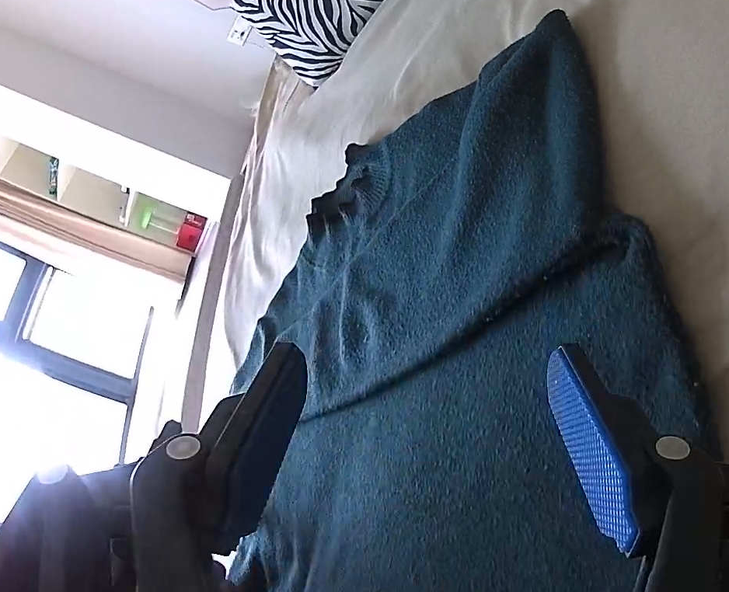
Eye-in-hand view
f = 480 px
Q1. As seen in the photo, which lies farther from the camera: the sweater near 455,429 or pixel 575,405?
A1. The sweater near 455,429

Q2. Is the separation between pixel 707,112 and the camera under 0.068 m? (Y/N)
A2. N

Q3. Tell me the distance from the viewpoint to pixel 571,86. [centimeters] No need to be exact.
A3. Around 19 cm

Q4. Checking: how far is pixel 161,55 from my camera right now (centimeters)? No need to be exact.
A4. Around 195 cm

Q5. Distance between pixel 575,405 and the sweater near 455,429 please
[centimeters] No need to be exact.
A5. Around 13 cm

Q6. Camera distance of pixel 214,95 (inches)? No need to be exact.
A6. Around 84 in

